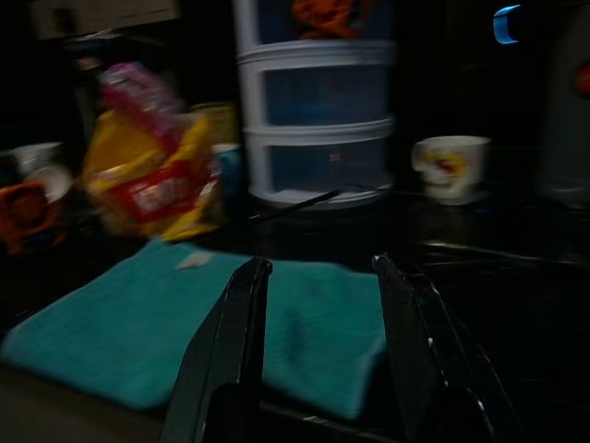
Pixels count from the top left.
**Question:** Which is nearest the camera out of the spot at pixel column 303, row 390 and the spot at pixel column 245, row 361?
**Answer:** It looks like the spot at pixel column 245, row 361 is nearer.

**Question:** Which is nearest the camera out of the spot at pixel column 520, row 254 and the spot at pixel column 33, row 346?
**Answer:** It looks like the spot at pixel column 33, row 346 is nearer.

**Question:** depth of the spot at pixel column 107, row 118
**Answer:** The depth is 0.459 metres.

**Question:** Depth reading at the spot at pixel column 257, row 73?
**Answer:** Its depth is about 0.520 metres.

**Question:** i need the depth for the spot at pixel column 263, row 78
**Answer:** 0.522 metres from the camera.

